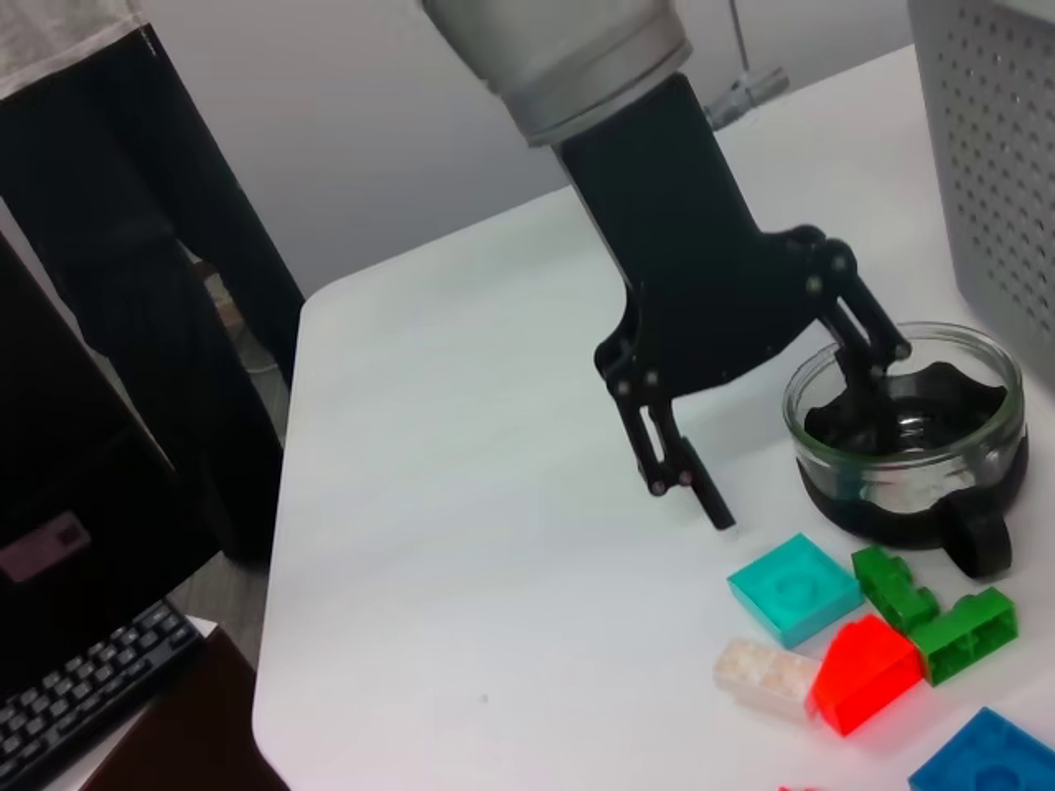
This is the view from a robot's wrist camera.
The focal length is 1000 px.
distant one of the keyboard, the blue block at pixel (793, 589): the keyboard
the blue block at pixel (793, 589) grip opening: 3.3 centimeters
